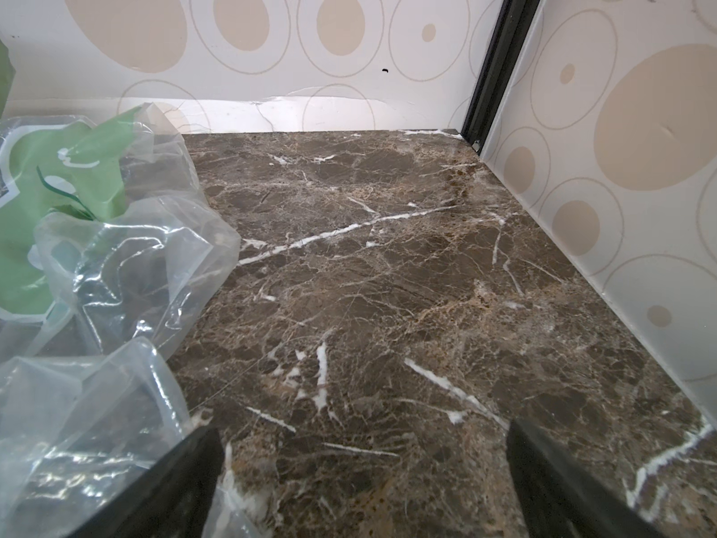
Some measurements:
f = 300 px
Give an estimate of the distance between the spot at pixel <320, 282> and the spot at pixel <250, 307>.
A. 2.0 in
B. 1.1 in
A
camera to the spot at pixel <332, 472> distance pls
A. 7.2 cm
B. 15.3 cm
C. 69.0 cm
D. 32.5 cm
B
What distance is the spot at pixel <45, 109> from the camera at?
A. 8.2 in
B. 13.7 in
B
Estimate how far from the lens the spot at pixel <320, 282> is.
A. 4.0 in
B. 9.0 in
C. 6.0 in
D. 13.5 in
B
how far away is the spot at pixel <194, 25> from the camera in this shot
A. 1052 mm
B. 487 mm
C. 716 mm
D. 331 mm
D
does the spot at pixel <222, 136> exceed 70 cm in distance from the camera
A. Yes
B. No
B
